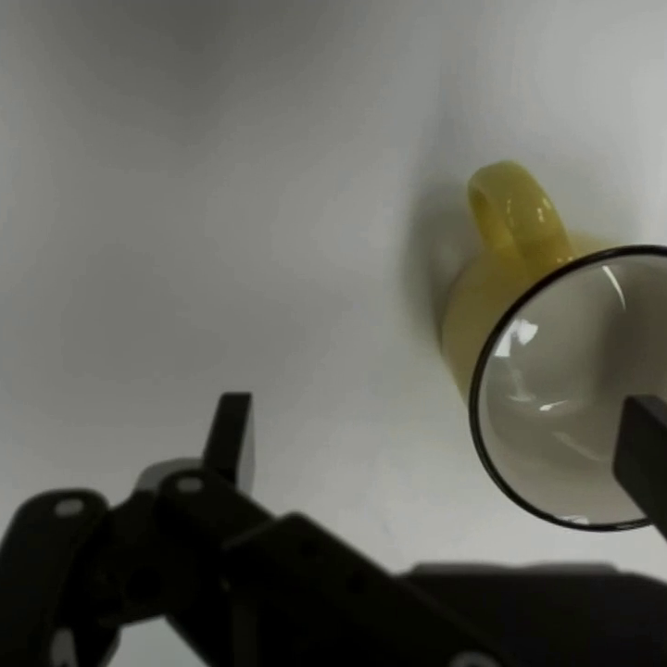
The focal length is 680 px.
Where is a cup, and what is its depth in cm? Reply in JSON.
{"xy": [586, 322], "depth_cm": 29.5}
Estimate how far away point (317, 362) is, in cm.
30.6
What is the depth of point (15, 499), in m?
0.328
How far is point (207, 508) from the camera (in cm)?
10.9
